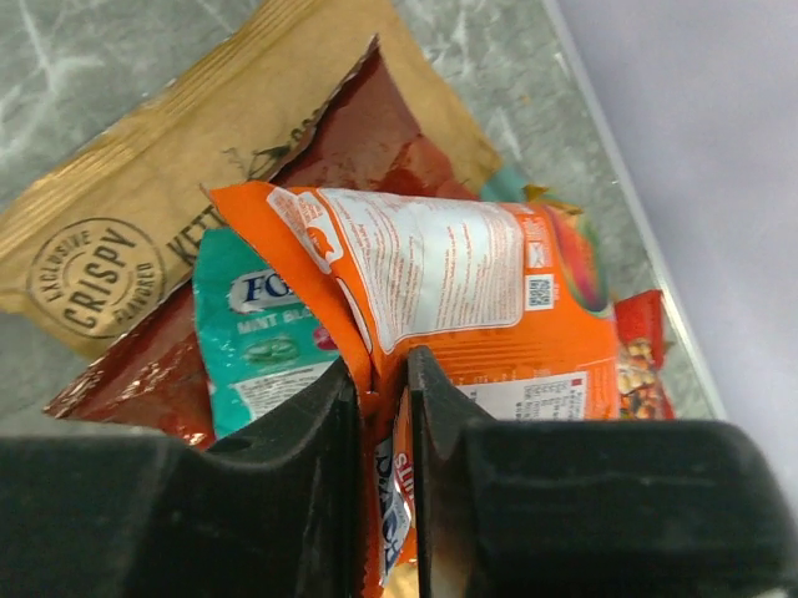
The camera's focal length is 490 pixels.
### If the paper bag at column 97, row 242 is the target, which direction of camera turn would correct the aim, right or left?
left

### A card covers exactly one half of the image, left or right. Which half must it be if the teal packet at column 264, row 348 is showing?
right

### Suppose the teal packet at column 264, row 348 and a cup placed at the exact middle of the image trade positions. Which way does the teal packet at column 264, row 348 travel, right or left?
right

